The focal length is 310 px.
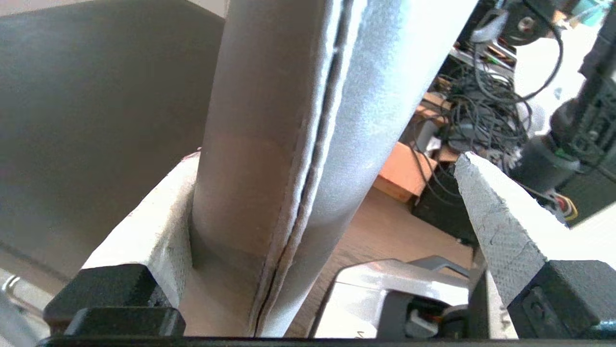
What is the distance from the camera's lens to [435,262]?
678 mm

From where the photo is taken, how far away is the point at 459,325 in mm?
432

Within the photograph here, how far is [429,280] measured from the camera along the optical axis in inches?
24.12

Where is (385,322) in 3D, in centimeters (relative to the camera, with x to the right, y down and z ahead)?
(13.1, 25.2, 53.9)

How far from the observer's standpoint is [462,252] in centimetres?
99.3

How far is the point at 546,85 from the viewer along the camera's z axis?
0.81m

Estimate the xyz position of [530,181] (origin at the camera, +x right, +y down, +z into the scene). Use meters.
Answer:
(0.364, 0.008, 0.511)

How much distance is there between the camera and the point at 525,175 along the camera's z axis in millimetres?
514

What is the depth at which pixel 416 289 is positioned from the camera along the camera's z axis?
594 mm

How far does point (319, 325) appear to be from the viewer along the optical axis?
52.2cm

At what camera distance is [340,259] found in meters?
0.90

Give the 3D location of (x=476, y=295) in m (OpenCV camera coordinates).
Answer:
(0.213, 0.152, 0.395)
